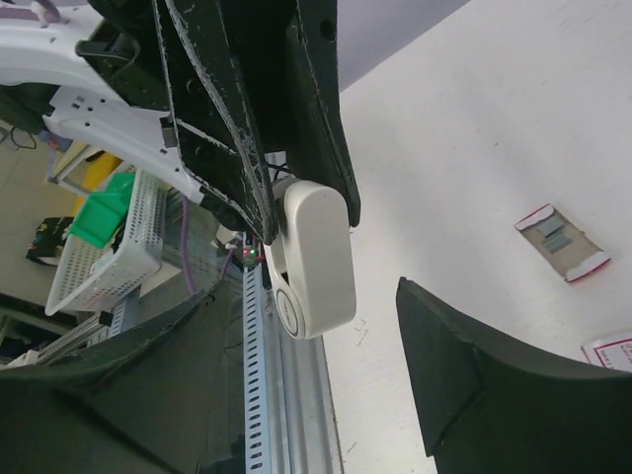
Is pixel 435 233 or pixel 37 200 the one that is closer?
pixel 435 233

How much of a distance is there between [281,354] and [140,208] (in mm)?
444

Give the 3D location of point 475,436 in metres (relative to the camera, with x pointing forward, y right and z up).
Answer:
(0.075, 0.031, -0.039)

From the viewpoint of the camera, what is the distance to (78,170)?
2.23m

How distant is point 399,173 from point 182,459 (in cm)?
46.1

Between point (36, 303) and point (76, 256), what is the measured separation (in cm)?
164.2

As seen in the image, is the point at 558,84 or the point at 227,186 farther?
the point at 558,84

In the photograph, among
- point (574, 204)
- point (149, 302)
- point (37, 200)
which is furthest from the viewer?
point (37, 200)

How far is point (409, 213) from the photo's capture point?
18.43 inches

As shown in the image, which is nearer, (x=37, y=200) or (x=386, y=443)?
(x=386, y=443)

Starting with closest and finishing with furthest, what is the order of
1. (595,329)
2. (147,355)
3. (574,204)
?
(147,355), (595,329), (574,204)

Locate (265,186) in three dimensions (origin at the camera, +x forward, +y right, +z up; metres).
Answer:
(0.135, -0.018, 0.019)

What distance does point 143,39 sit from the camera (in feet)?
0.83

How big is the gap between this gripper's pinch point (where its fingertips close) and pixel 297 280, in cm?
0.7

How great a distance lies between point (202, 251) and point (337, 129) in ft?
2.02

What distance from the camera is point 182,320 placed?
0.10m

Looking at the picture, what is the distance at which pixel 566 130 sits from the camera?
0.40 meters

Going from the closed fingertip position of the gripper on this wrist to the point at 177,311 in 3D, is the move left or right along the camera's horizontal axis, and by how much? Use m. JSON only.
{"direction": "left", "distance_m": 0.037}

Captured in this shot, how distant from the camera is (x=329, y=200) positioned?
0.14 meters

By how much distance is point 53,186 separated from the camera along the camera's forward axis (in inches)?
93.76

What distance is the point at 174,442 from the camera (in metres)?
0.09

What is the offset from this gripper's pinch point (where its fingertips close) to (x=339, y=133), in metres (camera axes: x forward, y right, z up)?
(0.000, 0.010, 0.059)

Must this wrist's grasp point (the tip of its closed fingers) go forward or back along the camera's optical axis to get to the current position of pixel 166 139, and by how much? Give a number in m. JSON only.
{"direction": "forward", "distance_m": 0.041}

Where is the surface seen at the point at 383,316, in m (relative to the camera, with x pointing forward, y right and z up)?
(0.424, 0.073, -0.085)

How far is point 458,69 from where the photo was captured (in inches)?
20.94

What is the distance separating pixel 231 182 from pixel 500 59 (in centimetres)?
47.5
